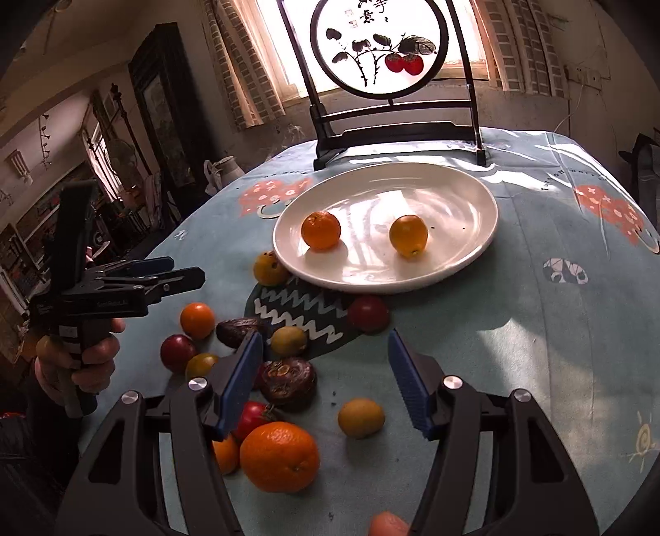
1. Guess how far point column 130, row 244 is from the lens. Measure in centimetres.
284.0
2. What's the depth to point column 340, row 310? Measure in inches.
8.7
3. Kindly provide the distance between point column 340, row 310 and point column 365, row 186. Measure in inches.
8.6
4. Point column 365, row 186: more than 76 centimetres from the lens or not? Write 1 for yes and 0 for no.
0
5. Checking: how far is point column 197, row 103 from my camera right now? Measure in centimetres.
124.3
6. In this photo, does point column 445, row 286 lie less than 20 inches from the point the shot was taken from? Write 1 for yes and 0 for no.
1
